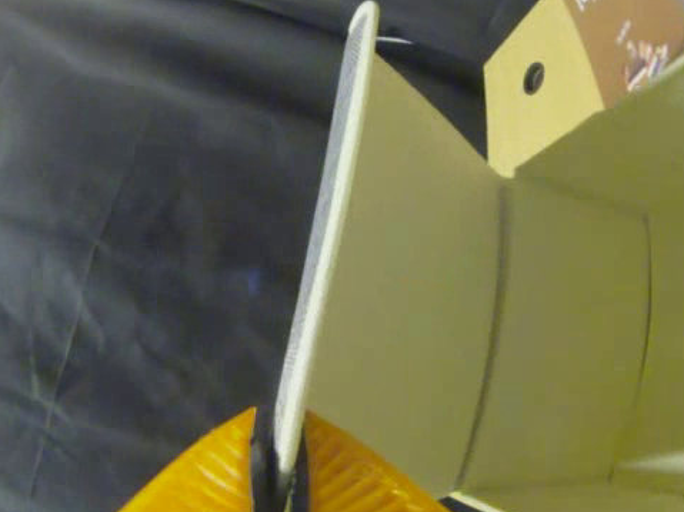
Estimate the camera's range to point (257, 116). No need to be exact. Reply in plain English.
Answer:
From where the picture was taken, point (257, 116) is about 0.84m away.
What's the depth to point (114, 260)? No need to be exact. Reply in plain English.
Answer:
From the lens, point (114, 260) is about 0.74m away.
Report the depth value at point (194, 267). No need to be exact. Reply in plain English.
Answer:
Relative to the camera, point (194, 267) sits at a depth of 0.76m.
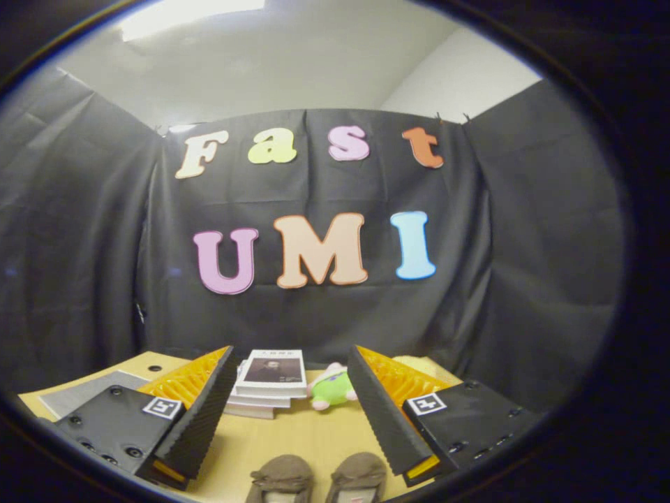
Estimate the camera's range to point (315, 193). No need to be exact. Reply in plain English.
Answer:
From where the picture was taken, point (315, 193) is about 0.98m away.
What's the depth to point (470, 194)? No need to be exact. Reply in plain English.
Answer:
From the lens, point (470, 194) is about 0.96m away.
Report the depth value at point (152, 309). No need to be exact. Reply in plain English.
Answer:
Relative to the camera, point (152, 309) sits at a depth of 0.78m.
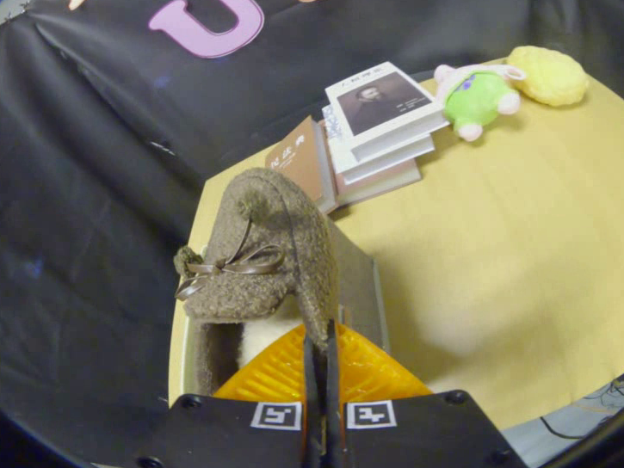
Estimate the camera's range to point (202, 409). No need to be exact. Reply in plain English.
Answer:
From where the picture was taken, point (202, 409) is about 0.07m away.
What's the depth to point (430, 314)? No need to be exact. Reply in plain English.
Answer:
From the lens, point (430, 314) is about 0.34m away.
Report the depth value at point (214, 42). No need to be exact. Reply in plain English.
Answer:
Relative to the camera, point (214, 42) sits at a depth of 0.59m.
